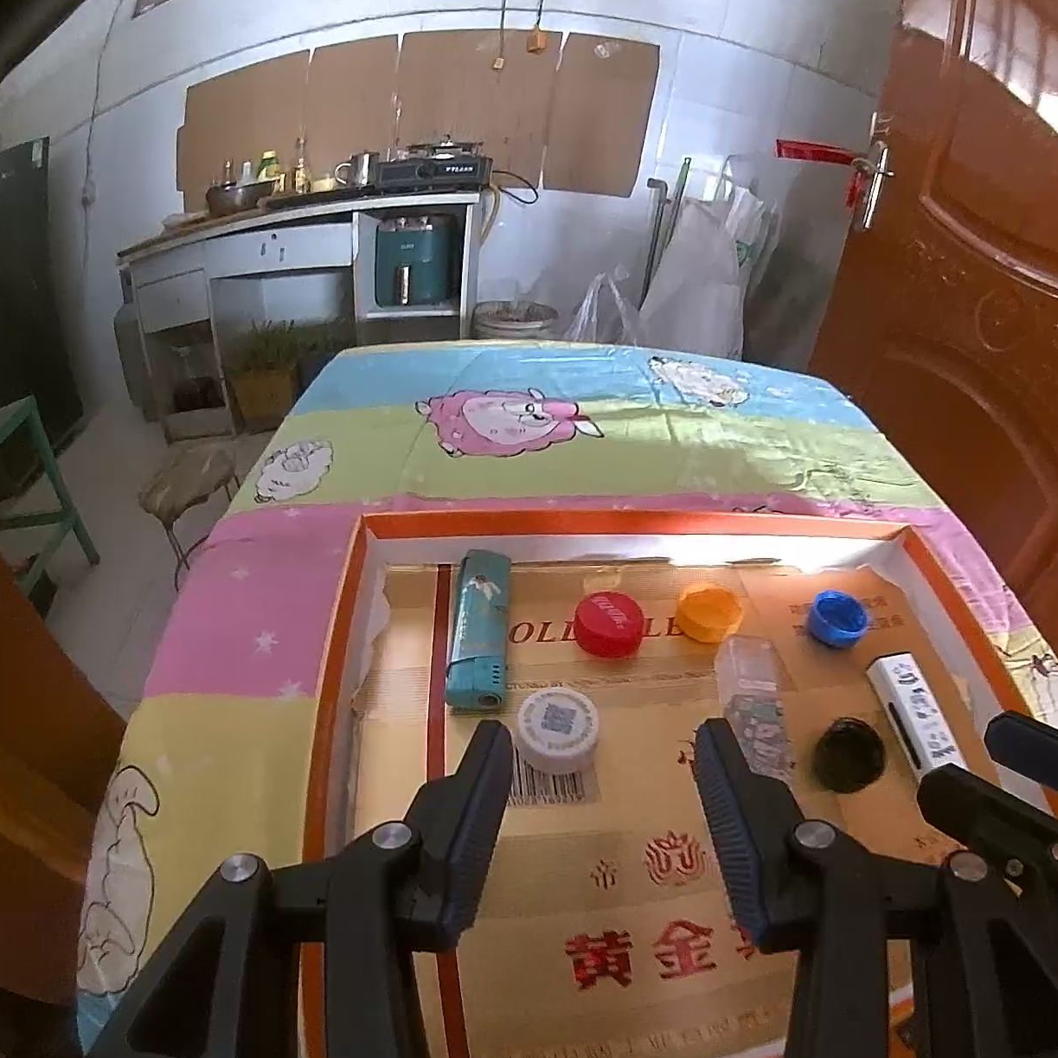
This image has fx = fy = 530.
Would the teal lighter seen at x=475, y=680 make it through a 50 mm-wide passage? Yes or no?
Yes.
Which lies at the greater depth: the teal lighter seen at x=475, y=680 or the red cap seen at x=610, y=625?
The red cap.
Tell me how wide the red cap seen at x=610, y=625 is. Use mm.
29 mm.
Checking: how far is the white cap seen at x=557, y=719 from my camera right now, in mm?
179 mm.
